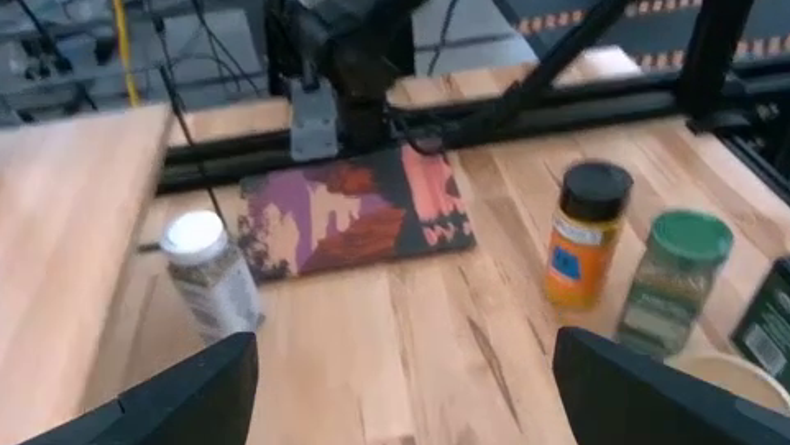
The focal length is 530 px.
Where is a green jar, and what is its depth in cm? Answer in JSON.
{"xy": [692, 238], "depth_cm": 31.1}
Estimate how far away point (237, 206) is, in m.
0.555
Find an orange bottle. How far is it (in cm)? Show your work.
Position in the image: (597, 183)
Opposite edges: (553, 227), (614, 242)
Size in pixels = √((614 − 553)² + (242 − 227)²) = 63 px
Physical size ≈ 4.1 cm
Depth = focal length × physical size ÷ size in pixels = 530 × 4.1 ÷ 63 = 34.5 cm
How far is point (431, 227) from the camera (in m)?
0.485
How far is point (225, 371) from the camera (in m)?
0.086
